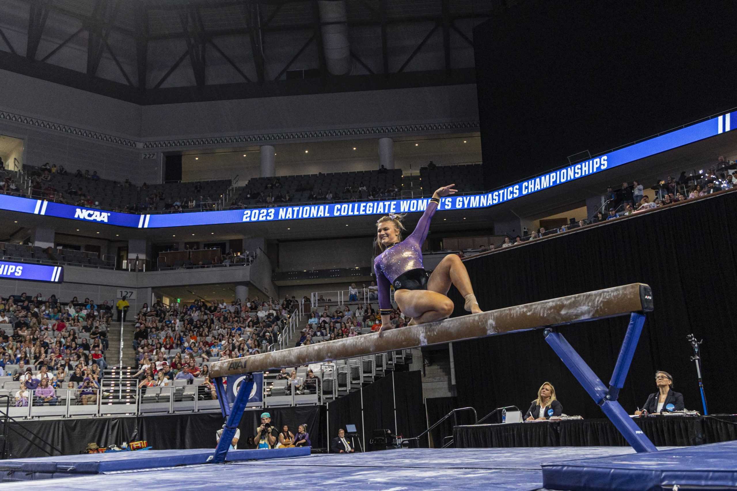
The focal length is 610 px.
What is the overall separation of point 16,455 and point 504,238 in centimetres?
1700

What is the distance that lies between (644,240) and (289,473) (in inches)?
419

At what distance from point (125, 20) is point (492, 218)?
19027 mm

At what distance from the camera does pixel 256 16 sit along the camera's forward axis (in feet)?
88.8

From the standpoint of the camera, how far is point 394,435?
1472 cm

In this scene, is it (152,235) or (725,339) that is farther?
(152,235)

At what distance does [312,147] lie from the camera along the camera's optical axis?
3016 cm

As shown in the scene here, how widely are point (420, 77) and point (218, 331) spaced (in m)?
15.8

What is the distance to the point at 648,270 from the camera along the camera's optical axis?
483 inches

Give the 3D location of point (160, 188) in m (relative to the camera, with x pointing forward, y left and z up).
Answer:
(28.08, 9.56, 2.60)

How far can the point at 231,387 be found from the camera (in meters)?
5.79

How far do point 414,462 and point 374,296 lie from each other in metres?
18.6

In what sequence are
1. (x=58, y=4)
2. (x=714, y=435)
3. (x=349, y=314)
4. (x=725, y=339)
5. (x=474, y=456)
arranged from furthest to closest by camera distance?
1. (x=58, y=4)
2. (x=349, y=314)
3. (x=725, y=339)
4. (x=714, y=435)
5. (x=474, y=456)

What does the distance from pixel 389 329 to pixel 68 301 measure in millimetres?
23817

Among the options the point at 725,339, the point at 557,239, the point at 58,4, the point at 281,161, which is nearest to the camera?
the point at 725,339

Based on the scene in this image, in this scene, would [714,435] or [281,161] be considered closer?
[714,435]

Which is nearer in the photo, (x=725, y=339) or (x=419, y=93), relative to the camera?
(x=725, y=339)

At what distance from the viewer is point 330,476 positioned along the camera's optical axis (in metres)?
3.55

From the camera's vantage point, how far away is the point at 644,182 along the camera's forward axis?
20953 millimetres

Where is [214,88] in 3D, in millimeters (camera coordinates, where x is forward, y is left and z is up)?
(29281, 7359, 7525)

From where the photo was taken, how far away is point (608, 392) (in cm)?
349

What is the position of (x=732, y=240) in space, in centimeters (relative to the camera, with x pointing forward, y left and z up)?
(1106, -660, 9)

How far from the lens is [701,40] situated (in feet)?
57.8
